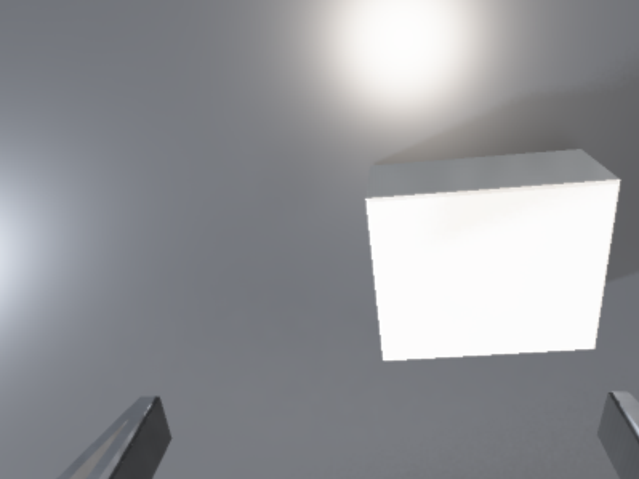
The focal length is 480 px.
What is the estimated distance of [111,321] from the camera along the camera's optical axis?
0.609 ft

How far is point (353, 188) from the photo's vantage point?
5.92 inches

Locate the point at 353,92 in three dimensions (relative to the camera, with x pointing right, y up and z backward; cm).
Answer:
(1.0, 4.2, -13.8)

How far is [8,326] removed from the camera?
0.631 feet

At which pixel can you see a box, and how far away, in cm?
[490, 253], 12.2 cm

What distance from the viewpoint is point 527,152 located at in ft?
0.452

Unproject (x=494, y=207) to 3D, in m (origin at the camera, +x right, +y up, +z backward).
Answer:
(0.044, 0.008, -0.117)

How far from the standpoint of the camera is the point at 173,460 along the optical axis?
0.710 ft

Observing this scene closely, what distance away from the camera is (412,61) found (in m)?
0.132

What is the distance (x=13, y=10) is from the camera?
14.2cm

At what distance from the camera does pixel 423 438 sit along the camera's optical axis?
19.4 centimetres
